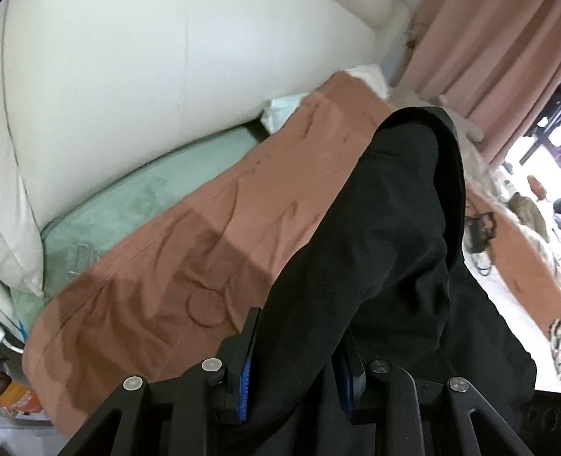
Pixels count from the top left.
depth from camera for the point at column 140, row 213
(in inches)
13 in or so.
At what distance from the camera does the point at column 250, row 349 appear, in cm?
Somewhere near 9 cm.
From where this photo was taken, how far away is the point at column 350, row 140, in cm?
56 cm.
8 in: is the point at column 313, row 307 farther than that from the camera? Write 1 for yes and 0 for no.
0
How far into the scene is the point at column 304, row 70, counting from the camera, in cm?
Its depth is about 62 cm.
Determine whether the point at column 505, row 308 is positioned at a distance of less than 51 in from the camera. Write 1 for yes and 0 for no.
1
